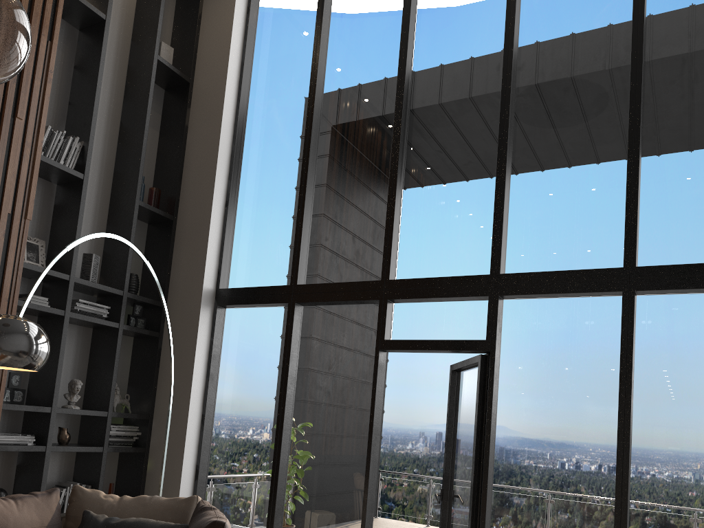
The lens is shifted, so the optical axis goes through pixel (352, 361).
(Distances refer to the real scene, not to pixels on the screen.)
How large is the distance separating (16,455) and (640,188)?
16.1ft

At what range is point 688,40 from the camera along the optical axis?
3.89m

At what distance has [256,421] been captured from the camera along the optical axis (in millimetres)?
5165

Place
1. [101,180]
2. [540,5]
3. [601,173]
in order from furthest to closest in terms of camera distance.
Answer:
[101,180] > [540,5] > [601,173]

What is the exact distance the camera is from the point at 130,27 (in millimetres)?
5510

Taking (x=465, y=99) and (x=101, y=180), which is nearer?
(x=465, y=99)

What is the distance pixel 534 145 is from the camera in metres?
4.29

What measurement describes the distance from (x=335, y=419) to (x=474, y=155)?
228 centimetres

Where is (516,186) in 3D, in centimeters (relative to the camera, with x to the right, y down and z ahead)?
(118, -126, 432)

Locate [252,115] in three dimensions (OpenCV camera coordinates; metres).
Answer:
(-0.94, -2.33, 5.68)

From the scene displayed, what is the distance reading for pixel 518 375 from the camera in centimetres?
413

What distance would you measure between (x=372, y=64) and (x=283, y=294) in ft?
6.85

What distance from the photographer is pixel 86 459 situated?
5032 millimetres

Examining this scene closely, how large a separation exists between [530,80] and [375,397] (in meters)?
2.58

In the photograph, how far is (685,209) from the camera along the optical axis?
3.76m

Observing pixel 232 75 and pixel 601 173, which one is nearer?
pixel 601 173

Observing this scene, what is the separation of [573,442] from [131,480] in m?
3.74

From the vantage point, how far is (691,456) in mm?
3562

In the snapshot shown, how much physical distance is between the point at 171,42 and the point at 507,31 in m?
3.36

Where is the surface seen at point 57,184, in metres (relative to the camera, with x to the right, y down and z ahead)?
(-2.40, -1.44, 4.90)

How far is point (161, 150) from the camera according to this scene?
5.78 metres

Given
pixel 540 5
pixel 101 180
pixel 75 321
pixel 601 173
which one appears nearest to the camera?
pixel 601 173

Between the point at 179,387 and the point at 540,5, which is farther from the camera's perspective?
the point at 179,387
